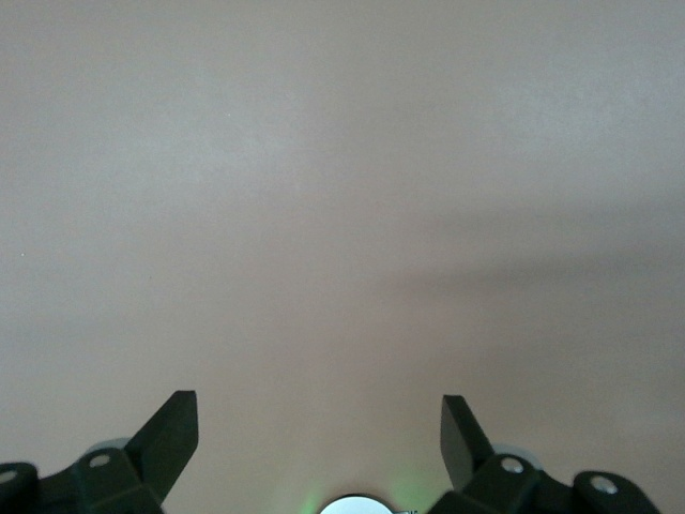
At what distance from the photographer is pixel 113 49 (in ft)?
1.861

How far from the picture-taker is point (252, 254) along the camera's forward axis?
0.623 m

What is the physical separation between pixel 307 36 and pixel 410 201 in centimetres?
26.6

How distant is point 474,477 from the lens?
10.6cm

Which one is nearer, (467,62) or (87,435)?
(467,62)

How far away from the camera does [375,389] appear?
26.19 inches

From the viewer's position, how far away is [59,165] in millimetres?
600

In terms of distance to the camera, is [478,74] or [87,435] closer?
[478,74]

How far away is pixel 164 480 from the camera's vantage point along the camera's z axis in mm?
127

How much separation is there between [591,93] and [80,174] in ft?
2.416

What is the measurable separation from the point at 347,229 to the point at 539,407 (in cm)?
42.5

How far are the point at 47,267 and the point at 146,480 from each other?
26.90 inches

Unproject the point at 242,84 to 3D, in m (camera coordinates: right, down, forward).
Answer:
(-0.144, -0.247, 0.574)

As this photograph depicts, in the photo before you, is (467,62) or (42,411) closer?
(467,62)

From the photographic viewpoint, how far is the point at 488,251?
2.025ft

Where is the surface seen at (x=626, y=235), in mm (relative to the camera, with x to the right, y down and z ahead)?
(416, -39, 609)

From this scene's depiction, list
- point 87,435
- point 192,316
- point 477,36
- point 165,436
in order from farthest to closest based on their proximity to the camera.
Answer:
point 87,435, point 192,316, point 477,36, point 165,436

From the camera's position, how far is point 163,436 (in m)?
0.122

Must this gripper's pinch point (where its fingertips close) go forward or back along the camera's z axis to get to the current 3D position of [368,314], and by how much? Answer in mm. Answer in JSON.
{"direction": "forward", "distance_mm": 476}

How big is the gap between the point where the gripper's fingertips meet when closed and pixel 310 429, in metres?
0.563

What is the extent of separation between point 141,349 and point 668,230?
2.705ft

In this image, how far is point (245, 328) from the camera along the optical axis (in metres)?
0.647

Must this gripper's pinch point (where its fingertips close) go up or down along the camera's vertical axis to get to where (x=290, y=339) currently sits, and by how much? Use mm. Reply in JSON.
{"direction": "down", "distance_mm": 60}

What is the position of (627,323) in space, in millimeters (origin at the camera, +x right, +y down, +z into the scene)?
(437, 97, 637)

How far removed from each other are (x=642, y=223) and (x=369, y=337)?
43.9cm

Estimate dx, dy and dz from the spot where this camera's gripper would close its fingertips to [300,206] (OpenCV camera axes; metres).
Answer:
(-0.056, -0.143, 0.443)

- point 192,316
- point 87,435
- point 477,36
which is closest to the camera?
point 477,36
